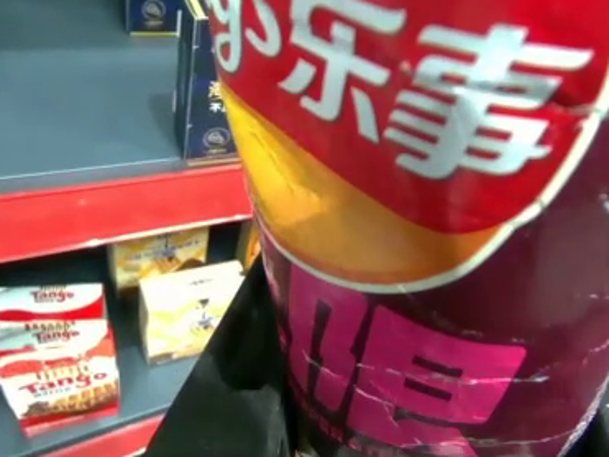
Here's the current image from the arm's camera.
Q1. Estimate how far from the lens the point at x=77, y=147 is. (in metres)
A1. roughly 0.355 metres

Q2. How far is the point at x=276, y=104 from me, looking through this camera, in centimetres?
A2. roughly 5.4 centimetres

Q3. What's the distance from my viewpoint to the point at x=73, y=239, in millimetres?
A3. roughly 347 millimetres

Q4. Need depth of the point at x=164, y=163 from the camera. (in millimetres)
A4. roughly 362 millimetres

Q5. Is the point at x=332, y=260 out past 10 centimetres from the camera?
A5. no

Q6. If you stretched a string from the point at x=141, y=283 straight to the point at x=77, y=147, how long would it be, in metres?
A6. roughly 0.268 metres

